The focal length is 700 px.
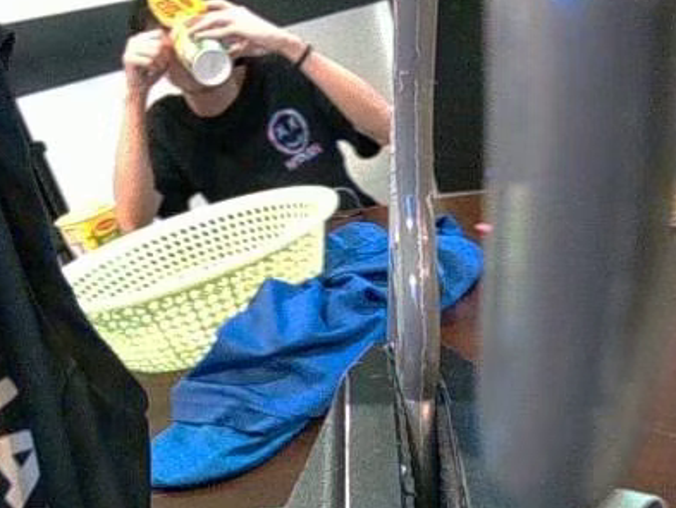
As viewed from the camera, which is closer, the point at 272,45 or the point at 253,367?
the point at 253,367

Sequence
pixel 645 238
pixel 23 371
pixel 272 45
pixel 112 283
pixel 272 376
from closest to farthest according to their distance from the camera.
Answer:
pixel 645 238, pixel 23 371, pixel 272 376, pixel 112 283, pixel 272 45

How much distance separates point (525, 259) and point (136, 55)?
1093mm

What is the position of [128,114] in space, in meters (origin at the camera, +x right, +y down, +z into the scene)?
(-0.329, -0.220, 1.101)

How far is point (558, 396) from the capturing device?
0.070 meters

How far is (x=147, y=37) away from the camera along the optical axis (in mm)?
1074

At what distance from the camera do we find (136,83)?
1.085 meters

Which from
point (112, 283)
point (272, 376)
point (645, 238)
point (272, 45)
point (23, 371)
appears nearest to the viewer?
point (645, 238)

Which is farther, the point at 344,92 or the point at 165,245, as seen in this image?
the point at 344,92

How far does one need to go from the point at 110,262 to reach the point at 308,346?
350mm

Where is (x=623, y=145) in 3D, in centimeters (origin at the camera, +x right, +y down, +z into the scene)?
(2.5, -1.0, 6.1)

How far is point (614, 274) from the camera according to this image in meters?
0.066

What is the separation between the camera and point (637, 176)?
0.205 feet

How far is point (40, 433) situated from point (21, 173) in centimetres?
9.5

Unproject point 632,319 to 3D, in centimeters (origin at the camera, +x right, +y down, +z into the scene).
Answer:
(2.9, 0.6, 6.8)

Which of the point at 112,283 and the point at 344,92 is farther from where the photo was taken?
the point at 344,92

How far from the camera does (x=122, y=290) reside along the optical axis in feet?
2.451

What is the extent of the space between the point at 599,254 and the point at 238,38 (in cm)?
108.2

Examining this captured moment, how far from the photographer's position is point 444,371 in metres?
0.089

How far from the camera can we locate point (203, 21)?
3.491ft

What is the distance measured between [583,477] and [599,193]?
0.100 feet

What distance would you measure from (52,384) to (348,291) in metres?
0.313

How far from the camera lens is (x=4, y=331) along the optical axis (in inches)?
9.61
